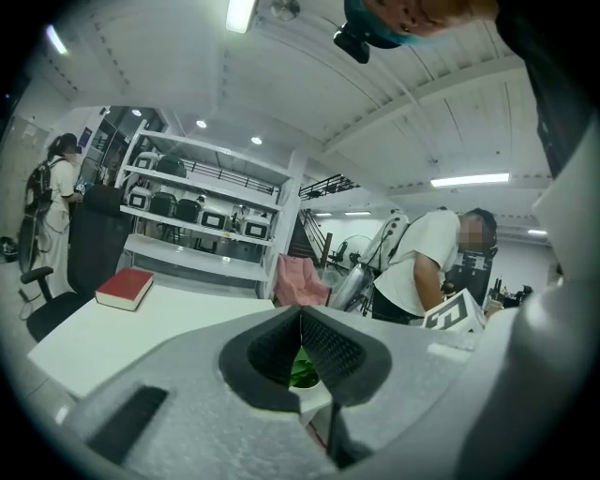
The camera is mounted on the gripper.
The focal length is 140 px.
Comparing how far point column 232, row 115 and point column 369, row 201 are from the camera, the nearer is point column 232, row 115.
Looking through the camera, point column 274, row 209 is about 1.63 meters away.
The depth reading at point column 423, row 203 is 3.13 meters.
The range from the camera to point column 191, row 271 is 1.76 meters.
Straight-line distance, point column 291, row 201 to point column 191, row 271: 1.76 meters.
